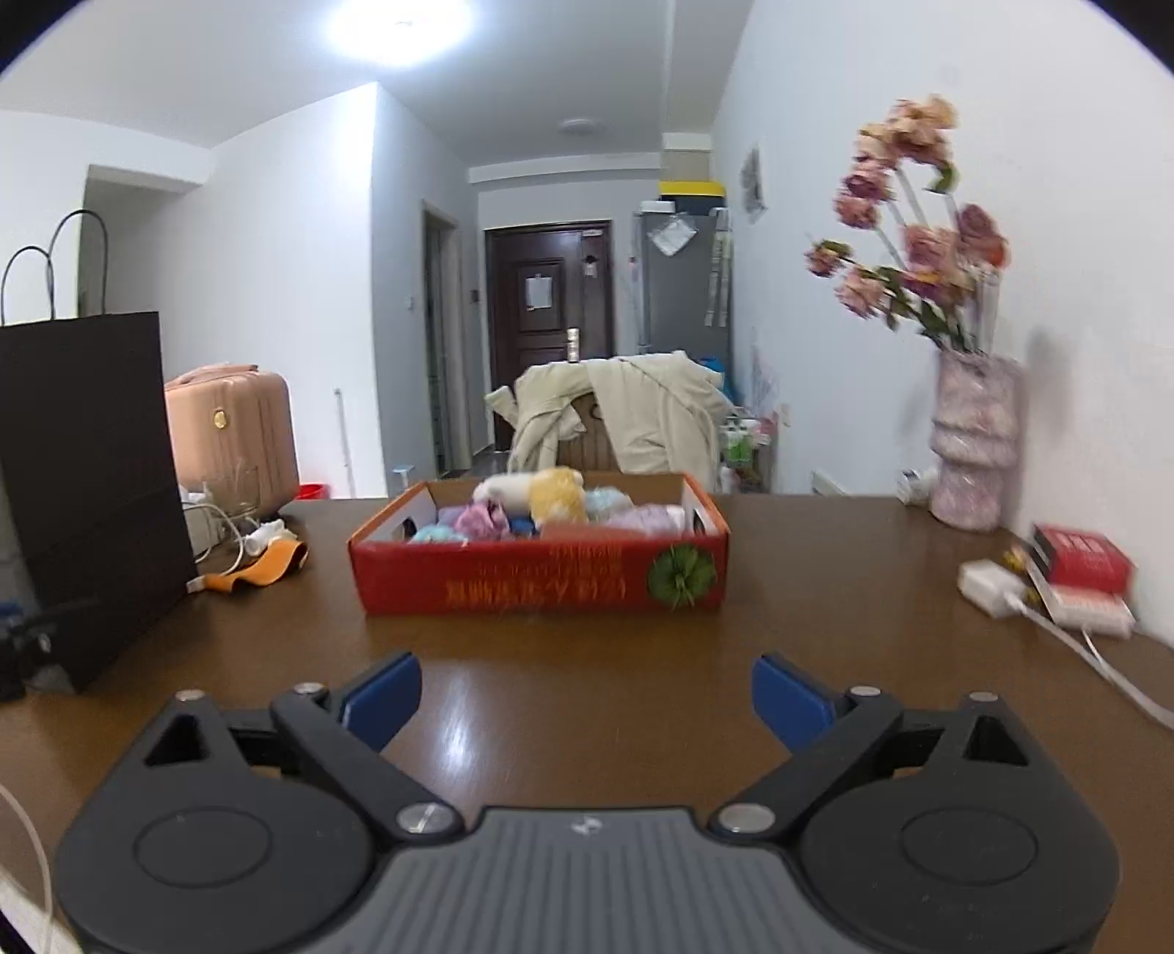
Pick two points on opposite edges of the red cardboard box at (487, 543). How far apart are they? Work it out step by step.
Real size ≈ 32.4 cm
Edges: (348, 546), (728, 539)
Apparent size = sqrt((728 - 348)^2 + (546 - 539)^2) = 380 px
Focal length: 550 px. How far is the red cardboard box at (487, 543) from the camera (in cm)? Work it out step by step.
Distance from the camera = focal length * real size / apparent size = 550 * 32.4 / 380 = 46.9 cm
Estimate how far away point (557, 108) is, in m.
2.917
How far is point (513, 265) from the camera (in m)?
4.515
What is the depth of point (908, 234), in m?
0.508
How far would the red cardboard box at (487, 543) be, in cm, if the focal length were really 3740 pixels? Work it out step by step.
Distance from the camera = focal length * real size / apparent size = 3740 * 32.4 / 380 = 318.9 cm
